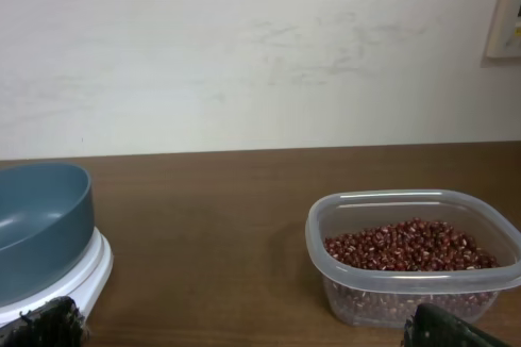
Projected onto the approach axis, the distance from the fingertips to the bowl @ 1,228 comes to 24.2 cm.
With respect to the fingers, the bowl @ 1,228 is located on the left.
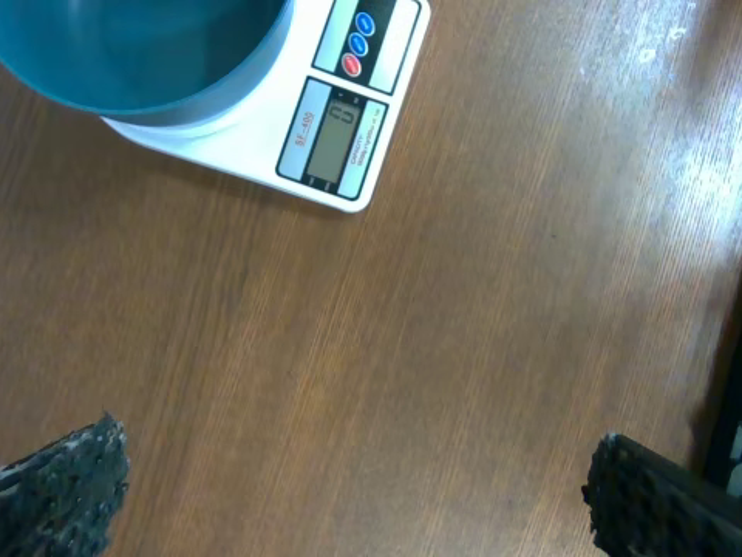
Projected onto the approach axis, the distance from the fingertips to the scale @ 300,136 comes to 25.6 cm.
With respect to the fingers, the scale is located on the left.
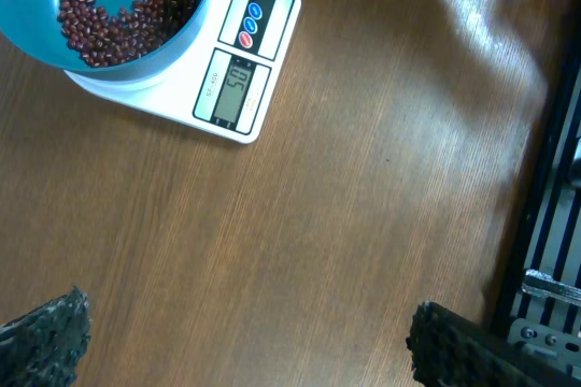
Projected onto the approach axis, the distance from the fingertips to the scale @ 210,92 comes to 25.5 cm.
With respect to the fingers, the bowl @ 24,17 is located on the left.
